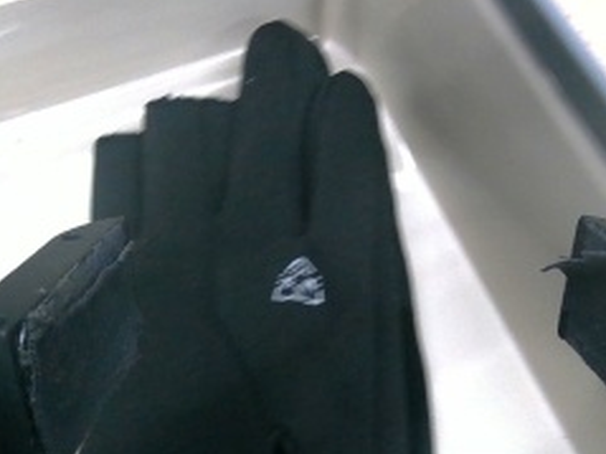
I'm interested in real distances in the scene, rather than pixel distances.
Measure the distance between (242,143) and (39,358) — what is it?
142mm

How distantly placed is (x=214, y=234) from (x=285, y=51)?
81 mm

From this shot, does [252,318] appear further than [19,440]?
Yes

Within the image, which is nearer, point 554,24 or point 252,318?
point 554,24

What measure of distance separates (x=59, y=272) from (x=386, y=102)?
0.170 m

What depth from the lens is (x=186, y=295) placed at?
0.180m

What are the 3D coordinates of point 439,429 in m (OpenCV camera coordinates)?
(0.045, 0.067, 0.176)

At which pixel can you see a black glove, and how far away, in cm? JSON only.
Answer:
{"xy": [282, 267], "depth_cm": 18.2}

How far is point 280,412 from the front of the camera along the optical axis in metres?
0.162

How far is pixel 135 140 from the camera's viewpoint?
208mm

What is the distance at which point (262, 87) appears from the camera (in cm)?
21.3

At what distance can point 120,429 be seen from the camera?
0.158m

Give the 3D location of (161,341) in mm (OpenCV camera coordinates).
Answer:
(-44, 36, 171)

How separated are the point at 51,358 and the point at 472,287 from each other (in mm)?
155

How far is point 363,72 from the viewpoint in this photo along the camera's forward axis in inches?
9.15

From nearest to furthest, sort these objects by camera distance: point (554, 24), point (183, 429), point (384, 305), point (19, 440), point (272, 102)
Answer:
point (19, 440) < point (554, 24) < point (183, 429) < point (384, 305) < point (272, 102)

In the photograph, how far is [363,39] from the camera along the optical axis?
0.225 metres

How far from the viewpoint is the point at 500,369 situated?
185 millimetres
